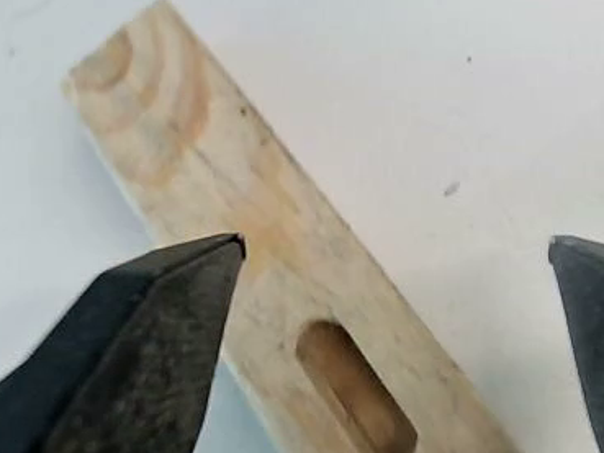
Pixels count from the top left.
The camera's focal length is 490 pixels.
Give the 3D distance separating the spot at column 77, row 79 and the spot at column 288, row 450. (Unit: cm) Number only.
12.0
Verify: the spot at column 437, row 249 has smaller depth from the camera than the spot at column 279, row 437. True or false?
False
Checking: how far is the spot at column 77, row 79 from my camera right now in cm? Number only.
15.6
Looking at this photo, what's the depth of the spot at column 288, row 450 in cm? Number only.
10.6
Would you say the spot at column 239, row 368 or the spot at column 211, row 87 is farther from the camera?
spot at column 211, row 87
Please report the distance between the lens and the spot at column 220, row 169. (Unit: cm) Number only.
13.3
